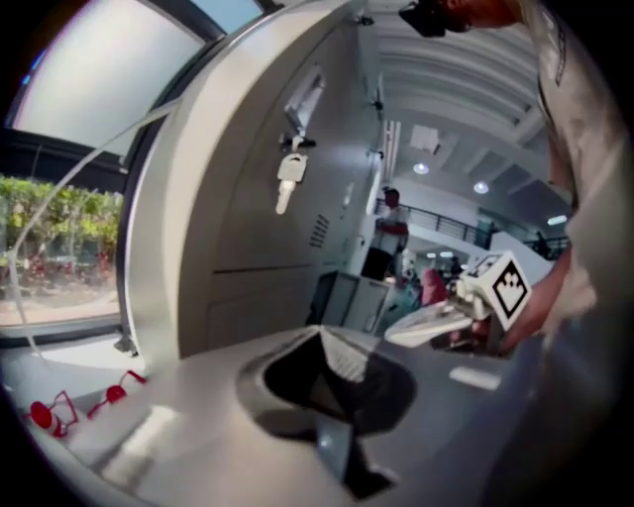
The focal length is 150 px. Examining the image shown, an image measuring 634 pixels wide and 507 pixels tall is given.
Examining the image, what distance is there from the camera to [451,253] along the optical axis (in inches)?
192.67

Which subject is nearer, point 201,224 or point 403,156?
point 201,224

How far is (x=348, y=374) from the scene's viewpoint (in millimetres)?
70

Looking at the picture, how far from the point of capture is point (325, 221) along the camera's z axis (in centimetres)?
30.9

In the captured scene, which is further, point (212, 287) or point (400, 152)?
point (400, 152)

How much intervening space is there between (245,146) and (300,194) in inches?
4.03

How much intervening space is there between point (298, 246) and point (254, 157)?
14.5 centimetres

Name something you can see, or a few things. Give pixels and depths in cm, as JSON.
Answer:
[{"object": "key", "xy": [290, 182], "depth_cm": 11.6}]

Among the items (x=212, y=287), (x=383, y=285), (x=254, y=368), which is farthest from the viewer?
(x=383, y=285)

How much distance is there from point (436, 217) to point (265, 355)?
7421 millimetres

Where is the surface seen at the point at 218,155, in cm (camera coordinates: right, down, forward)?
(-6.9, -6.9, 8.2)

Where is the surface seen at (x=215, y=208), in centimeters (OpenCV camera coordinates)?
(-7.5, -3.4, 9.5)

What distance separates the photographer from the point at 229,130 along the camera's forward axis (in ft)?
0.26

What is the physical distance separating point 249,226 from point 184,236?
5.8cm

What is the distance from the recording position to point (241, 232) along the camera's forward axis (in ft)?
0.41

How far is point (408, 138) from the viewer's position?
3.77m

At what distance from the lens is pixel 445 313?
158 millimetres

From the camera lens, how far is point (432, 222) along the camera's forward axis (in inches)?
210.60
